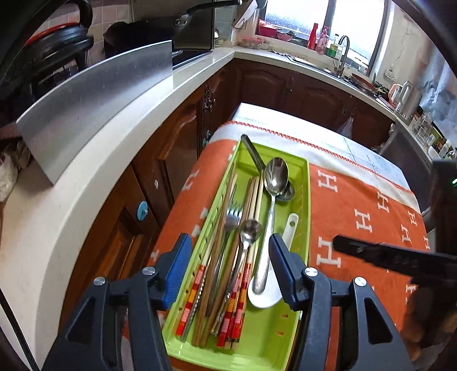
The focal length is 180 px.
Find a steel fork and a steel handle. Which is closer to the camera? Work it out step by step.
Steel fork: pixel (231, 220), depth ≈ 21.6 cm
Steel handle: pixel (253, 151), depth ≈ 27.2 cm
Compare the depths: 21.6 < 27.2
Closer to the camera: steel fork
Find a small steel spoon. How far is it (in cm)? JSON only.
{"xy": [249, 231], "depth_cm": 20.5}
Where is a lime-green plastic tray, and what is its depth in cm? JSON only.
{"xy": [303, 217], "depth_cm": 21.2}
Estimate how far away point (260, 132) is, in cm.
37.1
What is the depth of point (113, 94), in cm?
18.3
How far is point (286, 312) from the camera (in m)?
0.148
